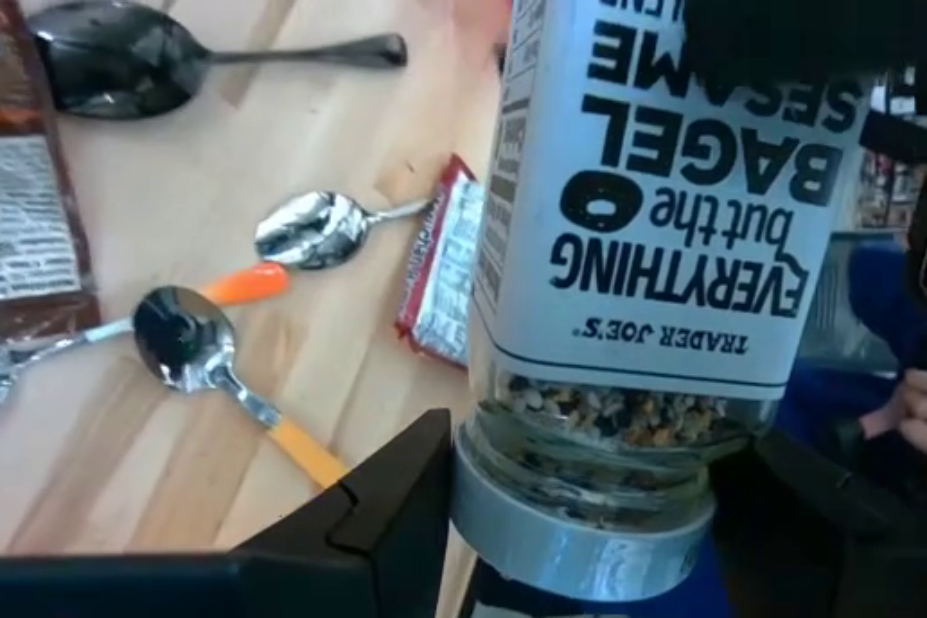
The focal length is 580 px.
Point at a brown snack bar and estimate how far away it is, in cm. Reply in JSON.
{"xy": [15, 290], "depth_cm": 22.1}
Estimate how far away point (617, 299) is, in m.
0.070
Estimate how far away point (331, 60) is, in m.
0.321
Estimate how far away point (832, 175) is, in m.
0.068
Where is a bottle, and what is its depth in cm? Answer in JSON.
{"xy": [669, 180], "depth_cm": 6.6}
